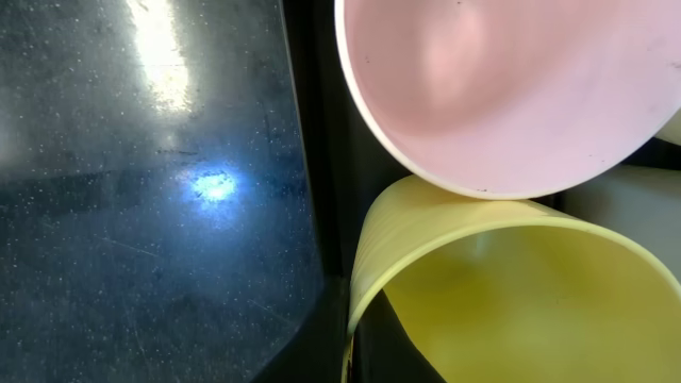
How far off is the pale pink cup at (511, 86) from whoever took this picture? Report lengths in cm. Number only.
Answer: 12.4
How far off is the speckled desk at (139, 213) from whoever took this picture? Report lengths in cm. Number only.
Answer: 15.5
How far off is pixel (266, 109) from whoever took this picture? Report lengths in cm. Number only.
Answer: 14.8
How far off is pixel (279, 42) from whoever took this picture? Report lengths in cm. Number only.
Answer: 14.1
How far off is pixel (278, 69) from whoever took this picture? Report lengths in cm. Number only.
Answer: 14.4
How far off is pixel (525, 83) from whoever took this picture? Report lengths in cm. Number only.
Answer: 11.9
